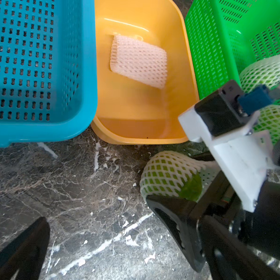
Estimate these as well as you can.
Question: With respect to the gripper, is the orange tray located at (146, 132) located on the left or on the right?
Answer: Right, as far as I can tell.

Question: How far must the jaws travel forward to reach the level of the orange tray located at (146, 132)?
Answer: About 17.3 cm along the axis.

